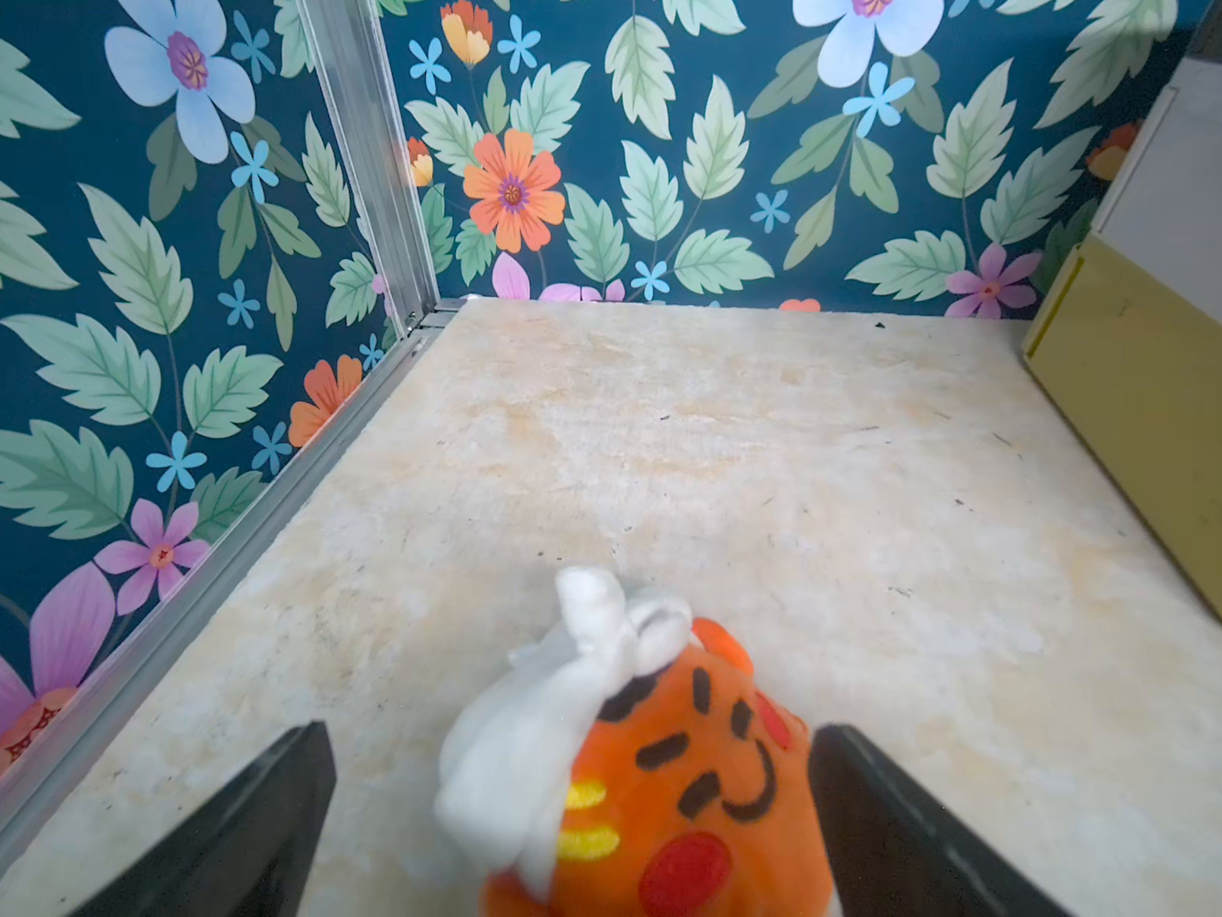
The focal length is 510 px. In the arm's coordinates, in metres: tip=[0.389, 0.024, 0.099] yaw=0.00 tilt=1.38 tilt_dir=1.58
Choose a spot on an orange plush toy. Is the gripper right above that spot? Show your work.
Orange plush toy: at (681, 777)
Going straight down, the gripper lands at: (590, 823)
Gap right in the picture ≈ 0.021 m
Gap up in the picture ≈ 0.009 m
Picture right, in the arm's axes = (cos(yaw), sin(yaw)) = (cos(0.00), sin(0.00)) = (1.000, 0.000)
Picture up, in the arm's axes = (-sin(yaw), cos(yaw)) = (0.000, 1.000)
Move = gap right × picture right + gap up × picture up = 0.021 × (1.000, 0.000) + 0.009 × (0.000, 1.000) = (0.021, 0.009) m
New position = tip + move = (0.389, 0.024) + (0.021, 0.009) = (0.410, 0.033) m
Distance to move = √(0.021² + 0.009²) = 0.023 m
Lined up (within 0.02 m)? 0.023 ≥ 0.02, so no
